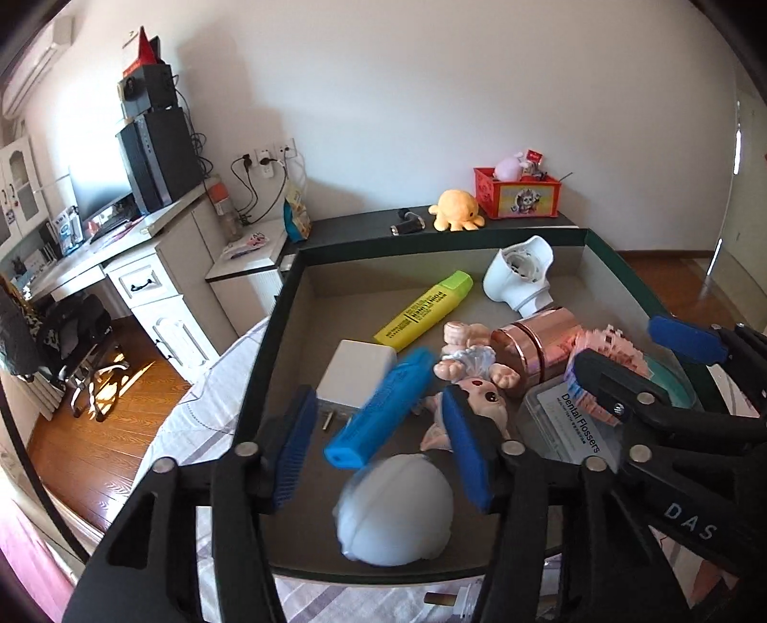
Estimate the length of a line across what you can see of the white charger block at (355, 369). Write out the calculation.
Real size ≈ 5.5 cm
Edges: (325, 411), (374, 343)
Size in pixels = √((374 − 325)² + (411 − 343)²) = 84 px
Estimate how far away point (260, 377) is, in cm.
15.6
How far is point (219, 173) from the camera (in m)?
1.041
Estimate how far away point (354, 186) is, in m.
1.156
